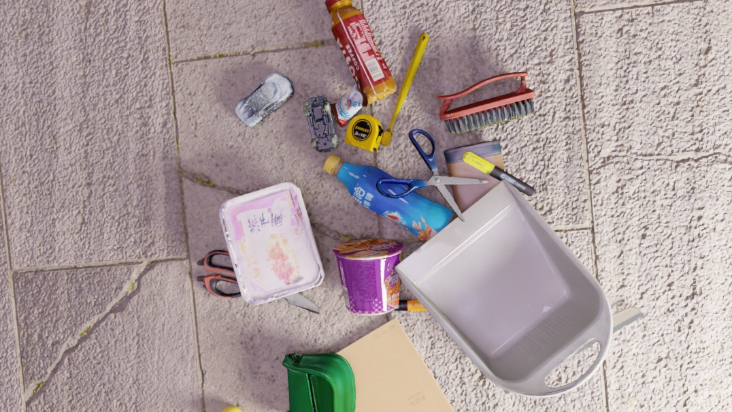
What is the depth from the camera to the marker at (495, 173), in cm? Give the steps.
Edge pixels: (463, 154), (534, 194)
Actual size across the line of sight ≈ 12.5 cm
Apparent size = √((534 − 463)² + (194 − 154)²) = 81 px
Focal length ≈ 620 px
Depth = focal length × actual size / apparent size = 620 × 12.5 / 81 = 95.7 cm
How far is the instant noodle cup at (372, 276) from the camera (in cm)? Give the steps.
Edge pixels: (368, 238), (368, 315)
Actual size across the line of sight ≈ 12.0 cm
Apparent size = 315 − 238 = 77 px
Depth = focal length × actual size / apparent size = 620 × 12.0 / 77 = 96.6 cm
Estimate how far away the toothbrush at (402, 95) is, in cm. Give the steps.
Edge pixels: (426, 33), (384, 145)
Actual size across the line of sight ≈ 19.1 cm
Apparent size = √((426 − 384)² + (145 − 33)²) = 120 px
Depth = focal length × actual size / apparent size = 620 × 19.1 / 120 = 98.7 cm
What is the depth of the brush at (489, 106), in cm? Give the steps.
Edge pixels: (440, 118), (532, 89)
Actual size across the line of sight ≈ 14.8 cm
Apparent size = √((532 − 440)² + (118 − 89)²) = 96 px
Depth = focal length × actual size / apparent size = 620 × 14.8 / 96 = 95.6 cm
